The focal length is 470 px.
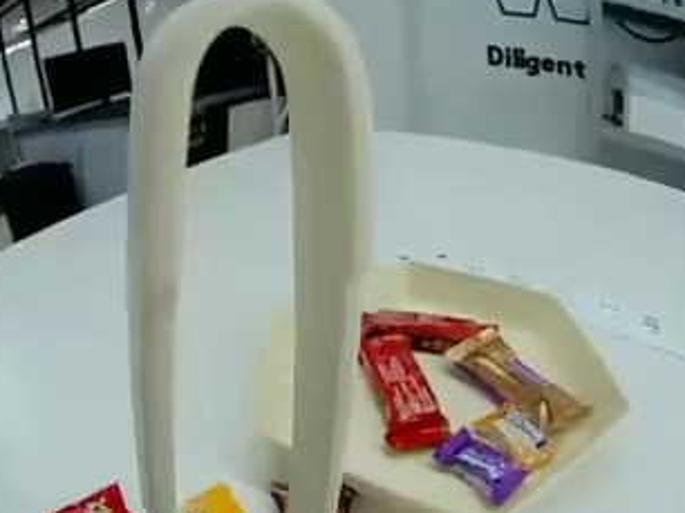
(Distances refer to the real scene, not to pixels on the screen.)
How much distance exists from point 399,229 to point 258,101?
2.19m

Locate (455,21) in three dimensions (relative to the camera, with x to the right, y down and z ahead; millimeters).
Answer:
(667, -1263, 2285)

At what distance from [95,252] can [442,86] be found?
2353 millimetres

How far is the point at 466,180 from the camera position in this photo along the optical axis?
0.68 m

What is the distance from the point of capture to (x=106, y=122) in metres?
1.96

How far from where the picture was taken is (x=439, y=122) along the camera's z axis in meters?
2.55

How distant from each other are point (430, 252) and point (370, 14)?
2194 mm

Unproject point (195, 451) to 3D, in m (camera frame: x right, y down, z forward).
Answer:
(-0.075, 0.103, 0.226)

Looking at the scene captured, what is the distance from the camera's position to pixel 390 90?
7.839 feet

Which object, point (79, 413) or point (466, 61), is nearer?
point (79, 413)

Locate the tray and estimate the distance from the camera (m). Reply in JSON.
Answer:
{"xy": [580, 435], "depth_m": 0.222}

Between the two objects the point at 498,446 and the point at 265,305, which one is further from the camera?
the point at 265,305

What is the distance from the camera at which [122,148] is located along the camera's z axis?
198.5 centimetres

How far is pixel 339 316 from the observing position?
0.06m

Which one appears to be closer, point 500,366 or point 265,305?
point 500,366

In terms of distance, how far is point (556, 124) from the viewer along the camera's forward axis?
7.395 feet

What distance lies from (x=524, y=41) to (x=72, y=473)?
258.8cm

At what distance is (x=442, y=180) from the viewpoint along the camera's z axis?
67.5 centimetres
